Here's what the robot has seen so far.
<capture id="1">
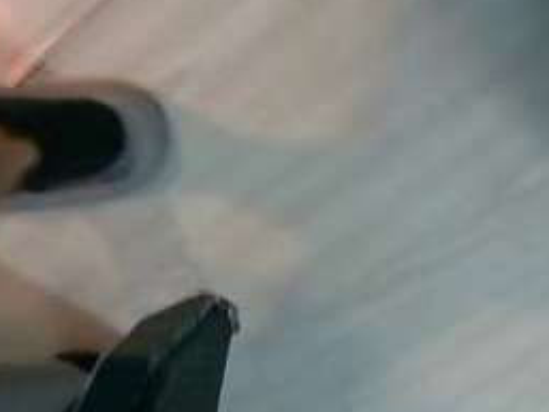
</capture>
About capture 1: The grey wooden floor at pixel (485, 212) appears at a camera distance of 0.62 metres.
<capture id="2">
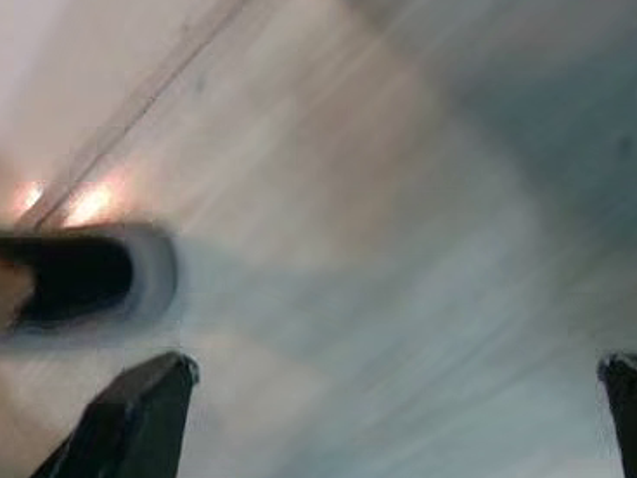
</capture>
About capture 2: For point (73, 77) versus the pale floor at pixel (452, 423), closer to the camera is the pale floor at pixel (452, 423).
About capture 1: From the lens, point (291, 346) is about 0.70 metres away.
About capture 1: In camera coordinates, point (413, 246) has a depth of 0.65 metres.
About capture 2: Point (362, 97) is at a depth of 0.50 metres.
